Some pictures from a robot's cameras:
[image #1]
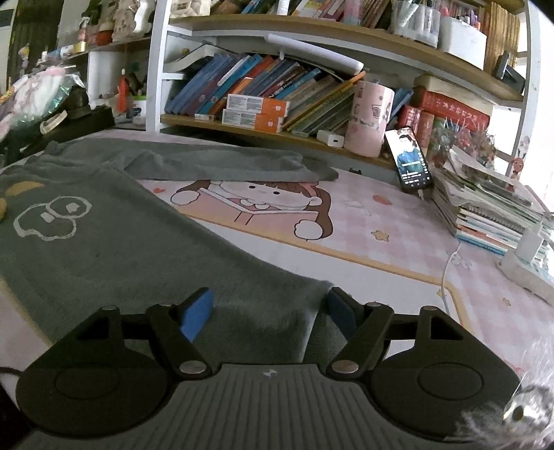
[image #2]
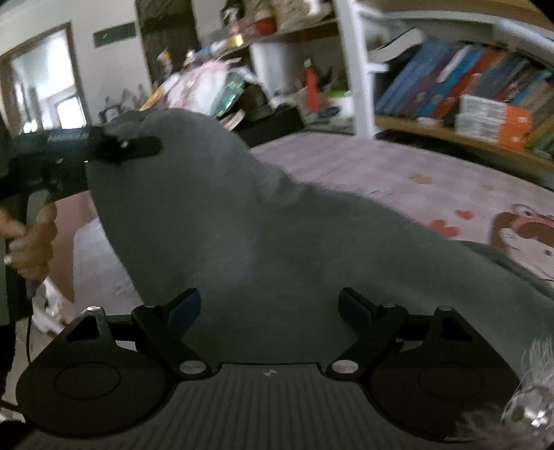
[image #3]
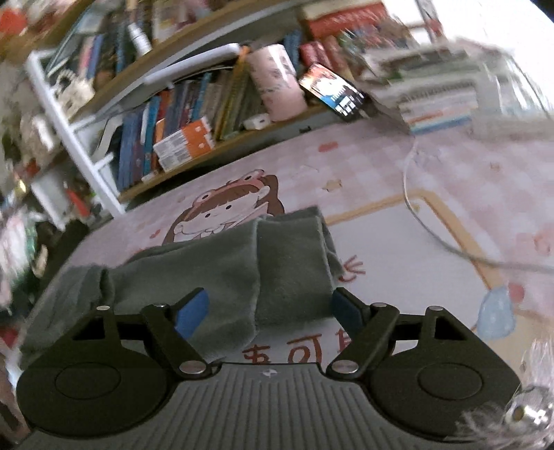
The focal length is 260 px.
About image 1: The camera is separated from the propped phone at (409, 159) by 49 centimeters.
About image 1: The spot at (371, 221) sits 34 centimeters from the camera.
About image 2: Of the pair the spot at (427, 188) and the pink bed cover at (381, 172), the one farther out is the pink bed cover at (381, 172).
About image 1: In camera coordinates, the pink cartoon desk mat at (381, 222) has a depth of 34 centimeters.
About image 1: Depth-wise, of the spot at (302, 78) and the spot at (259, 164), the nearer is the spot at (259, 164).
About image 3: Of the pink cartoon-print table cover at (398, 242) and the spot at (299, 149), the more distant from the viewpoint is the spot at (299, 149).
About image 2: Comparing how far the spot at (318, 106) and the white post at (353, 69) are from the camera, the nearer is the white post at (353, 69).
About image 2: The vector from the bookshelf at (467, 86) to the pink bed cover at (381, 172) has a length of 30 centimeters.
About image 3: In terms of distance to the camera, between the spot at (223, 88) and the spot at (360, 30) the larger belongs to the spot at (223, 88).
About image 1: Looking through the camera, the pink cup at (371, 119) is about 47 centimeters away.
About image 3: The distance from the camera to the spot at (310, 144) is 45 centimeters.
